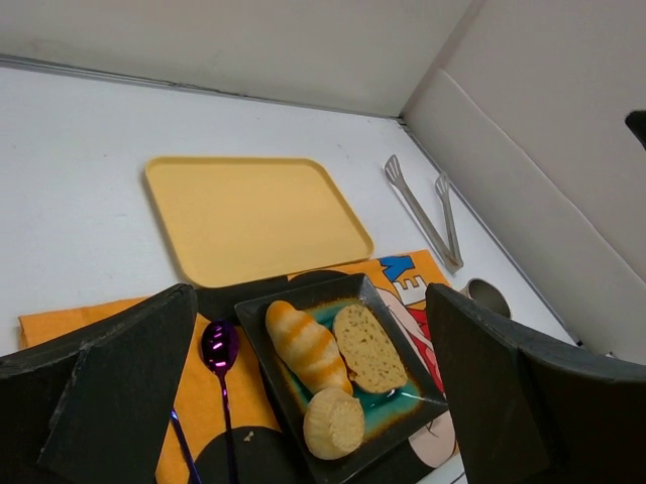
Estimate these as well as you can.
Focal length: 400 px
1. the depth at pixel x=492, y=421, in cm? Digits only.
9.0
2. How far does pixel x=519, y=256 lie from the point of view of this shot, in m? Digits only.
0.866
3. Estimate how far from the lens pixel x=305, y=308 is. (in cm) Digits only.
48.1
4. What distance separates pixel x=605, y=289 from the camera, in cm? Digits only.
74.8
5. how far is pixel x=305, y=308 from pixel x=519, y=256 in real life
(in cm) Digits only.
59.6
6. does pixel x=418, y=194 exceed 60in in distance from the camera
nope
